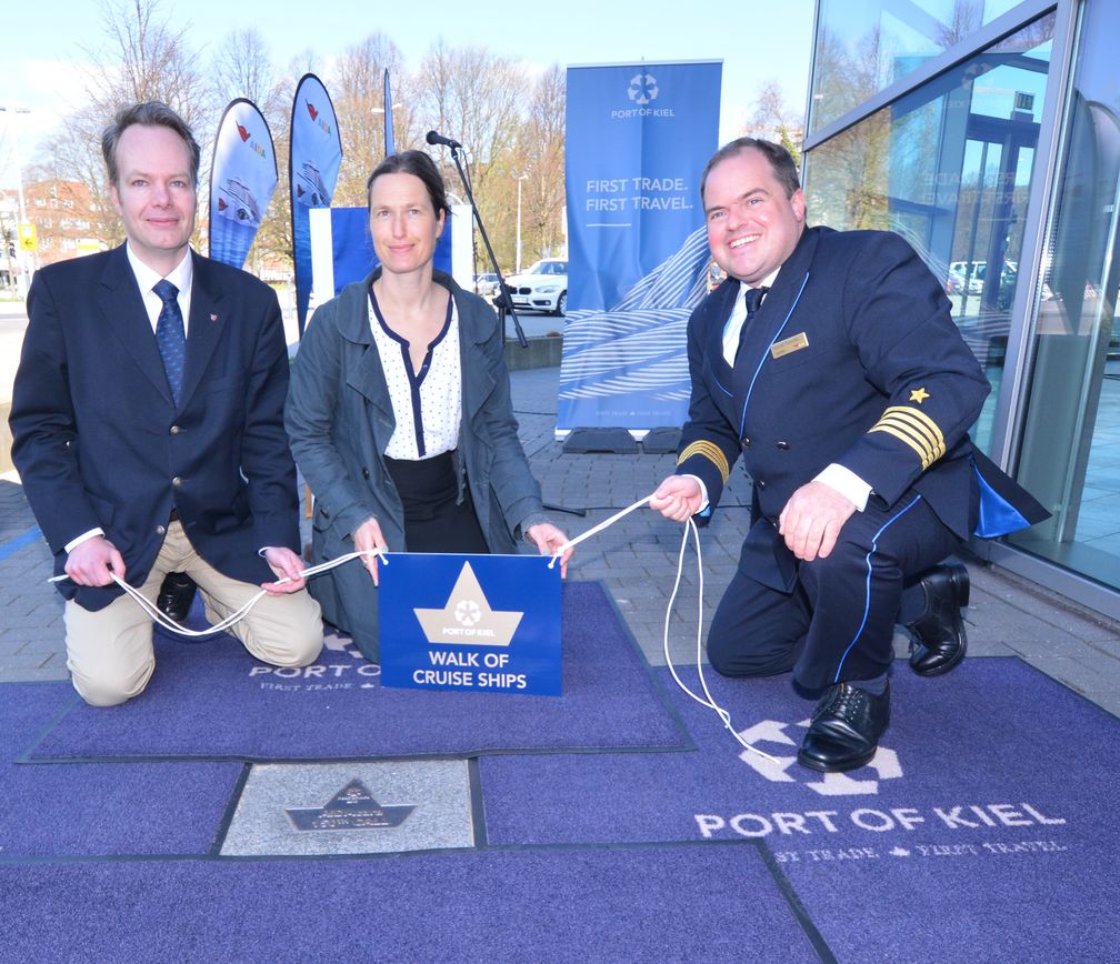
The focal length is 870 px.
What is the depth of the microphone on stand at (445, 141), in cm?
563.7
